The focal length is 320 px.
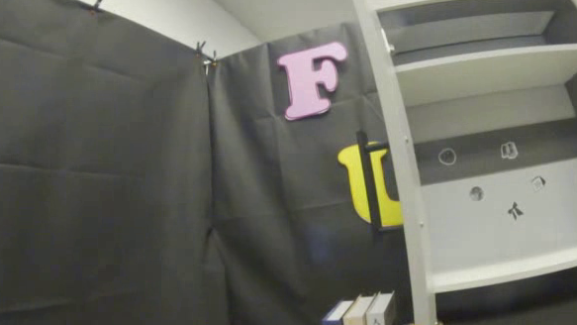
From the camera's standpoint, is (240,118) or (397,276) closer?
(397,276)

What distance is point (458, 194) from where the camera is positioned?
0.64 m

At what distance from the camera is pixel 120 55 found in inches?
35.09

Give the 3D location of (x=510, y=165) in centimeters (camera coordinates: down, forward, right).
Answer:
(0.0, 58.8, 49.6)

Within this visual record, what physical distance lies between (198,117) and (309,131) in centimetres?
42.7

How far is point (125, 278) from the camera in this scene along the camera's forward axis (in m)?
0.74

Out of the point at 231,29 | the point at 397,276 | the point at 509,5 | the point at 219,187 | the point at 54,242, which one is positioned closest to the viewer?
the point at 509,5

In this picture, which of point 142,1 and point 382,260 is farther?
point 142,1

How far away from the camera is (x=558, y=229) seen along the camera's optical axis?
1.647 ft

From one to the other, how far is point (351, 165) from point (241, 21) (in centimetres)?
187.0

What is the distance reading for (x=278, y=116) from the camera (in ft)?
3.56

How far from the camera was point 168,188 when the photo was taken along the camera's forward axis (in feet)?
3.16

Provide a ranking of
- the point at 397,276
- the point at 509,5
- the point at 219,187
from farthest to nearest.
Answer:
the point at 219,187 > the point at 397,276 > the point at 509,5

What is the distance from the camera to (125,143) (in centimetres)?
86.4

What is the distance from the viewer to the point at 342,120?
1022 millimetres

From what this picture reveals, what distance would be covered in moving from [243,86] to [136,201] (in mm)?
606

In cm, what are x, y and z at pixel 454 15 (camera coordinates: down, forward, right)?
(-38.0, 56.2, 35.5)

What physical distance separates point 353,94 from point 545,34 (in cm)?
66.2

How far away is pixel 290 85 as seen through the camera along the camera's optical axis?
109.3 cm

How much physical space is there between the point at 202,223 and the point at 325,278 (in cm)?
46.5

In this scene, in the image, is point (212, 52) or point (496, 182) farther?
point (212, 52)

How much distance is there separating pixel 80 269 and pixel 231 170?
62.4 centimetres

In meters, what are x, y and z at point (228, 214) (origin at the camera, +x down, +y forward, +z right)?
(0.204, 1.082, -0.214)
